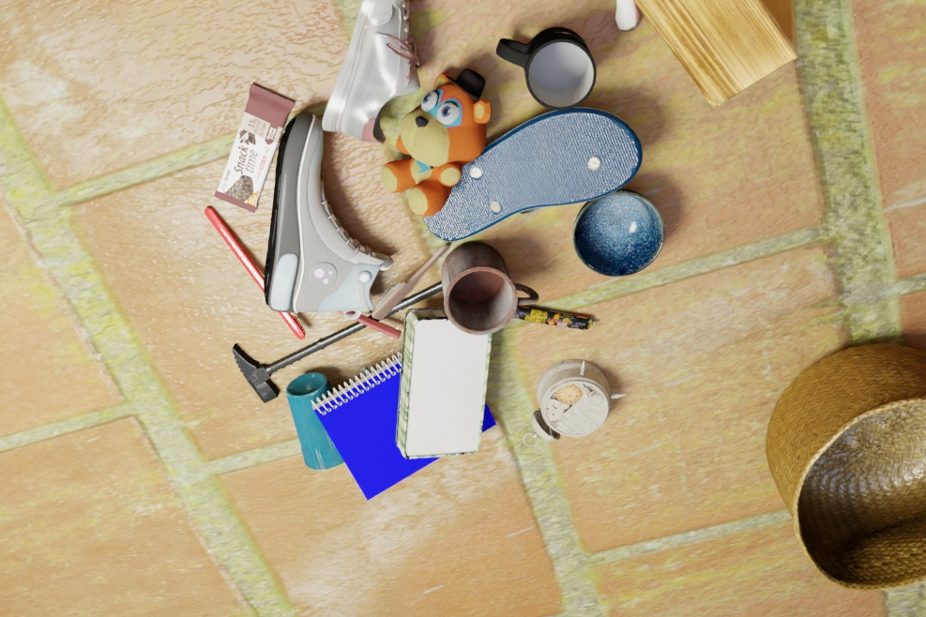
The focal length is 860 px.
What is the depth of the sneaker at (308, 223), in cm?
108.0
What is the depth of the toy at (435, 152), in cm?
101.7
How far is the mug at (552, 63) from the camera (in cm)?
98.3
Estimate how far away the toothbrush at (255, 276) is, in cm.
113.9
